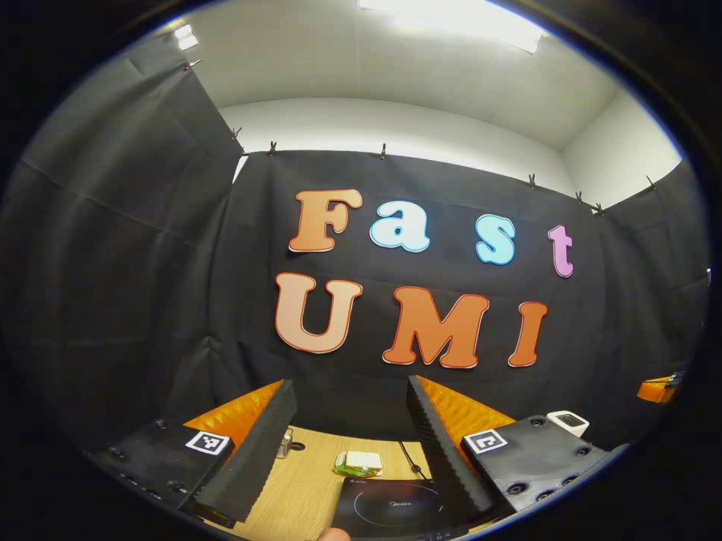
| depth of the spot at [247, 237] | 88.2 cm |
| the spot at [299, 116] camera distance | 215.2 cm |
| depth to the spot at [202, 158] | 69.3 cm |
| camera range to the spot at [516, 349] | 73.3 cm |
